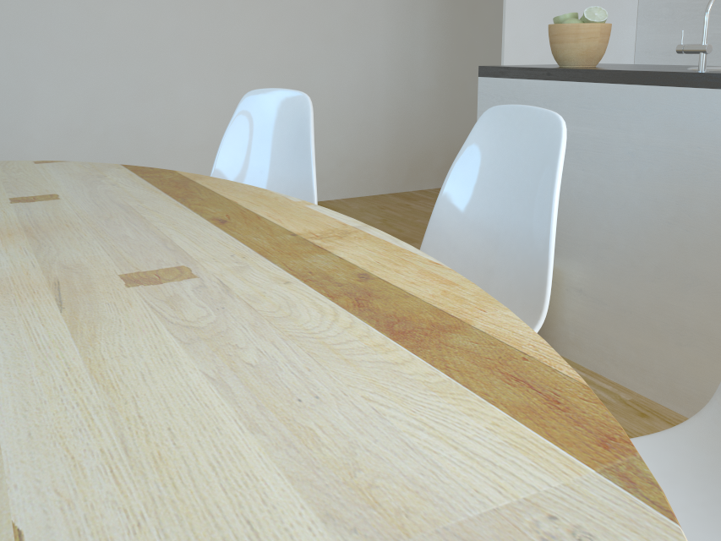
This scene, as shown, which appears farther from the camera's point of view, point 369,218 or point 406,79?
point 406,79

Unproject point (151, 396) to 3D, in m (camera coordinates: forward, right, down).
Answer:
(0.65, -0.18, 0.11)

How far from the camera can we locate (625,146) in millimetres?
2171

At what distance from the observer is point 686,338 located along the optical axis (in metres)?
2.10

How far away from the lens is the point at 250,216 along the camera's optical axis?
1318 millimetres

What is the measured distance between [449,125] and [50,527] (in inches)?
202

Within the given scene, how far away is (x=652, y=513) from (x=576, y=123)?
78.5 inches

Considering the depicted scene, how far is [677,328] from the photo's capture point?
6.97 ft

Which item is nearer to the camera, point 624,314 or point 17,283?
point 17,283

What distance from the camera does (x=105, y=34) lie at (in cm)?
410

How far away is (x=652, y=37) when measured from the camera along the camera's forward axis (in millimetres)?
4128

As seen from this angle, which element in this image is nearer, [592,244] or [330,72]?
[592,244]

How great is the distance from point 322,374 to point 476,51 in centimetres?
502

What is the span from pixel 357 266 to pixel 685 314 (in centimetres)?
140

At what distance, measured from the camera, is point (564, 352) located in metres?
2.55

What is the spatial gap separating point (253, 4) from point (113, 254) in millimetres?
3759

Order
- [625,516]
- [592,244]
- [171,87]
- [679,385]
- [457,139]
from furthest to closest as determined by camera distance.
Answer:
[457,139] > [171,87] > [592,244] > [679,385] > [625,516]

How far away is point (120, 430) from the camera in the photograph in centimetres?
60

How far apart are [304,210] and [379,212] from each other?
334 cm

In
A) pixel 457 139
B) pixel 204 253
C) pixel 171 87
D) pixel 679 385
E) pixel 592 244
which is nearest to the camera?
pixel 204 253

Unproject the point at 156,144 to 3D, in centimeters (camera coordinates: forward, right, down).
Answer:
(441, -122, -75)

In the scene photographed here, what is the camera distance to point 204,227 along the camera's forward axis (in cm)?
124

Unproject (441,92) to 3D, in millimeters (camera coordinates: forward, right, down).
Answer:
(5286, 583, -1275)
